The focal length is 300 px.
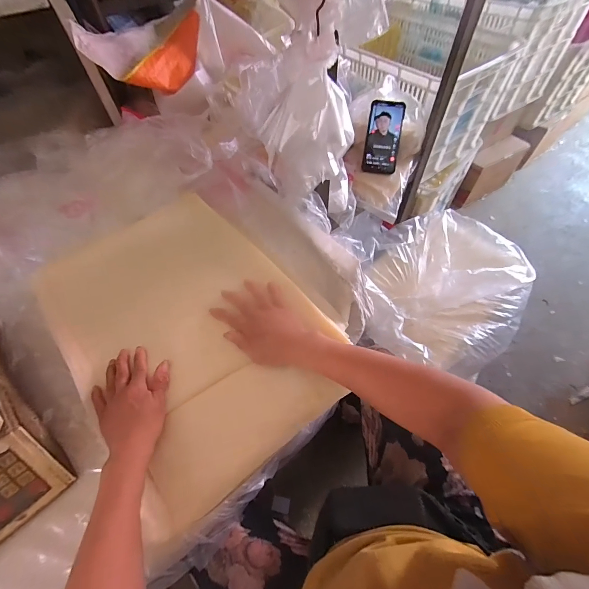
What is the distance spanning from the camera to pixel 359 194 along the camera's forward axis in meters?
0.681

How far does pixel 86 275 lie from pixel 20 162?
439 mm

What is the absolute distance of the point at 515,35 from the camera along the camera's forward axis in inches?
36.39

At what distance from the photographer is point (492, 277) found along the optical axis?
72.1cm

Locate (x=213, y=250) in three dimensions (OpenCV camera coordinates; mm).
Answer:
(-148, -81, 555)

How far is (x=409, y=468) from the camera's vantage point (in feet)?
1.592

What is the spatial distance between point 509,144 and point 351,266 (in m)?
1.310

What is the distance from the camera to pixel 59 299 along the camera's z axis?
1.544 feet

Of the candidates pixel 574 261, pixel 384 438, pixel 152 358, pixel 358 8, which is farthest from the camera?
pixel 574 261

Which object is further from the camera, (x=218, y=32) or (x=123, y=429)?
(x=218, y=32)

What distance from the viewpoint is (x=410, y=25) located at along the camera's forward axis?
110.7 centimetres

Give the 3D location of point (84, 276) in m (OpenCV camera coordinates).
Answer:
(-0.351, -0.031, 0.504)

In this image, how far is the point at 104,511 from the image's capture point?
0.300 meters

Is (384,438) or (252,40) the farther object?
(252,40)

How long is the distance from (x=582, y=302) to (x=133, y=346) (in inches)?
59.04

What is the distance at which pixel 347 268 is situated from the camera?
0.503 meters

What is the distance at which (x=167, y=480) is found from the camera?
369 mm

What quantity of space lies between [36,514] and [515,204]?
179.3cm

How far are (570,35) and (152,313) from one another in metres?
1.666

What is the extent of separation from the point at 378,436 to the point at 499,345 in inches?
17.36

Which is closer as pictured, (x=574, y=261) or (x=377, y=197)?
(x=377, y=197)

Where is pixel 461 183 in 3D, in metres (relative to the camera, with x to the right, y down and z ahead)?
(0.745, -0.497, 1.351)

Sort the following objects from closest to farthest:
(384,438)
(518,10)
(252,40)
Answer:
(384,438)
(252,40)
(518,10)
